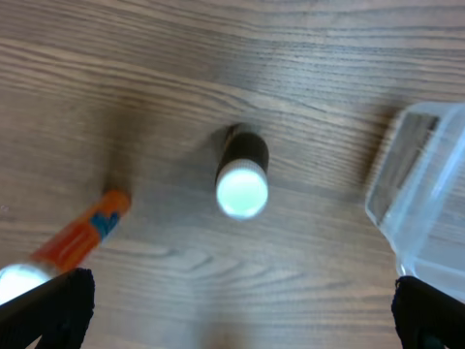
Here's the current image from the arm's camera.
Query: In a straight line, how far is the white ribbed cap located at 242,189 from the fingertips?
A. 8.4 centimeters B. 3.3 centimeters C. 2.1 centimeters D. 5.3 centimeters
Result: A.
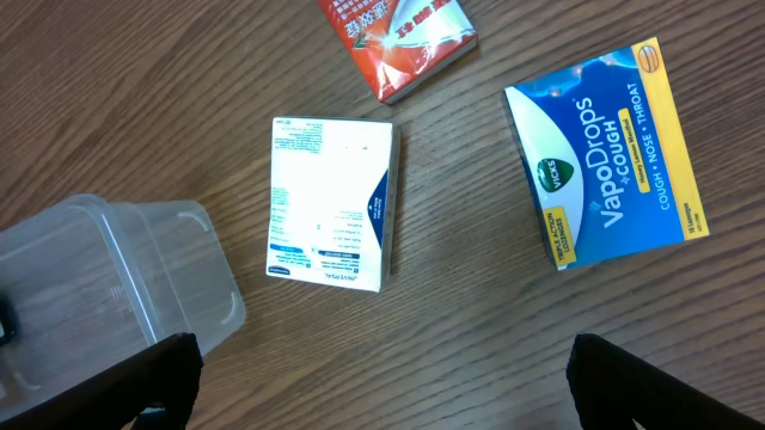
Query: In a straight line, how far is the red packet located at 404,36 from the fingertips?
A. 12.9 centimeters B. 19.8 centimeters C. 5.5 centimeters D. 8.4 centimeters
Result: B.
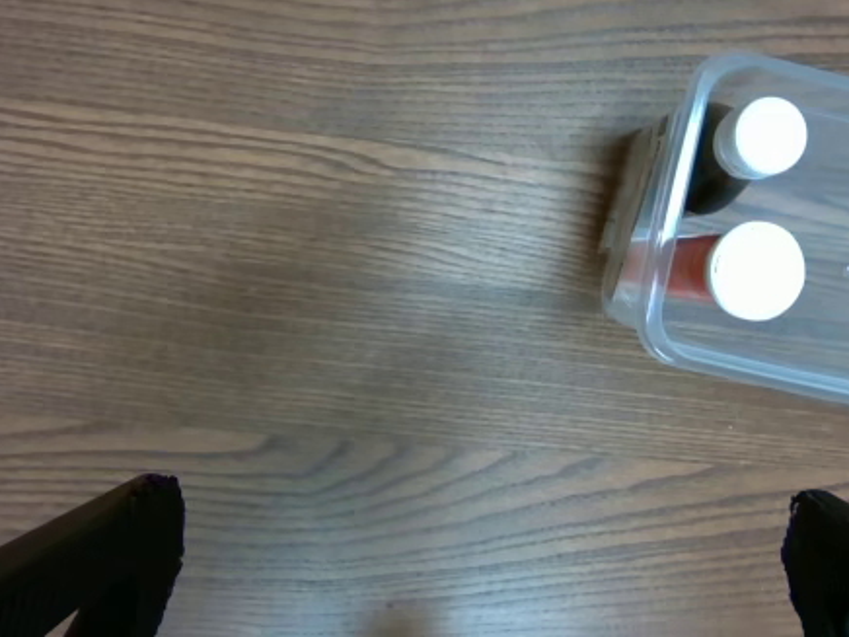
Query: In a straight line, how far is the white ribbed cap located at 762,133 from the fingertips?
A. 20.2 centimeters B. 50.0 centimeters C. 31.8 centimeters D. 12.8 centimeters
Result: A.
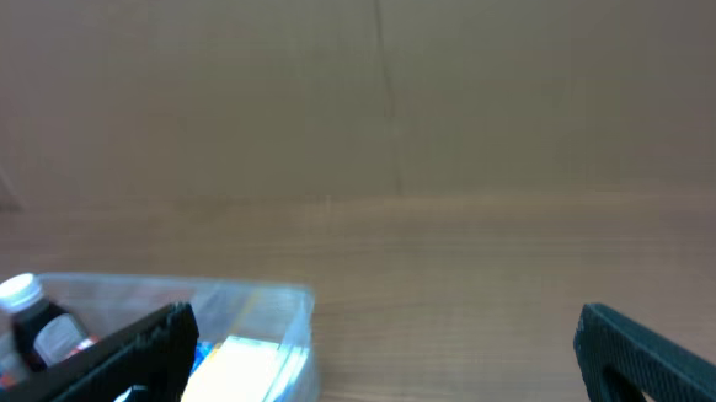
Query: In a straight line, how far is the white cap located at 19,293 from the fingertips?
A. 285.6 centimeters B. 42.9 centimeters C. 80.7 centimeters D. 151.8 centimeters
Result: B.
